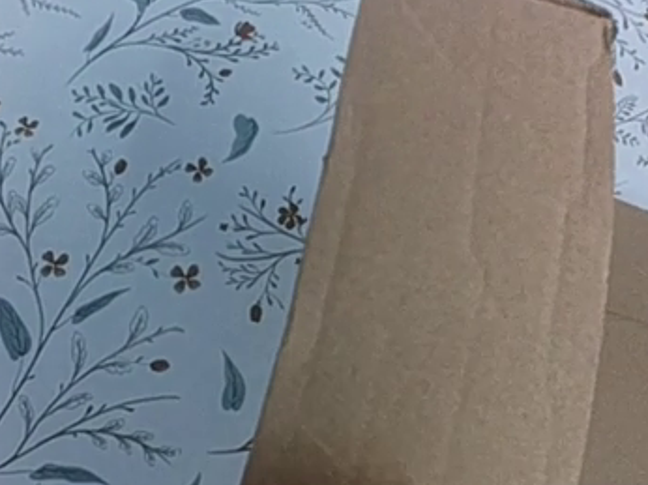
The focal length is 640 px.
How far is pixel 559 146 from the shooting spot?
0.423ft

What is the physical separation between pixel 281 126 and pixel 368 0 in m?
0.186

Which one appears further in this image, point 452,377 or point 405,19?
point 405,19

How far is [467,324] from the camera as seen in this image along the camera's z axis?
0.384 feet

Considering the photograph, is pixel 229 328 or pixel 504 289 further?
pixel 229 328

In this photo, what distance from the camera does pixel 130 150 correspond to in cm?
30.2

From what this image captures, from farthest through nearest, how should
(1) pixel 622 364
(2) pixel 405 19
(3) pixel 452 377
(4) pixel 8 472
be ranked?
(1) pixel 622 364 > (4) pixel 8 472 > (2) pixel 405 19 > (3) pixel 452 377

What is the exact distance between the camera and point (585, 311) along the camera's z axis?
0.119m

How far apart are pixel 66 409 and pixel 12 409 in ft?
0.084

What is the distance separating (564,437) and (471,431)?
0.019 meters

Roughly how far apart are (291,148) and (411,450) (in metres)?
0.226

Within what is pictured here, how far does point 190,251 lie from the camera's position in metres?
0.292

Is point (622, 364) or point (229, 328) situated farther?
point (622, 364)

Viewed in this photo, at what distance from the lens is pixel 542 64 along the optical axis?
0.443 ft

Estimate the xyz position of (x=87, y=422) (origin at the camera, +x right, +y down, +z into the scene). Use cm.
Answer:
(-10.3, 8.0, 26.0)

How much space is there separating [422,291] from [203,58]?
24.6 centimetres

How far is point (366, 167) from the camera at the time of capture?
0.125 m

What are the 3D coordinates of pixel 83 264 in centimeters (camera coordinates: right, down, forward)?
(-11.1, 1.1, 28.0)

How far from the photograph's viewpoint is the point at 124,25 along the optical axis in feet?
1.061

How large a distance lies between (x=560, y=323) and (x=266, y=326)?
18.6cm

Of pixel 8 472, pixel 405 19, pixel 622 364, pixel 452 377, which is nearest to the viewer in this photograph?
pixel 452 377

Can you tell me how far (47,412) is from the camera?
0.257 metres

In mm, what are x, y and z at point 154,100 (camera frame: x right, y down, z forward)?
(-86, -73, 313)
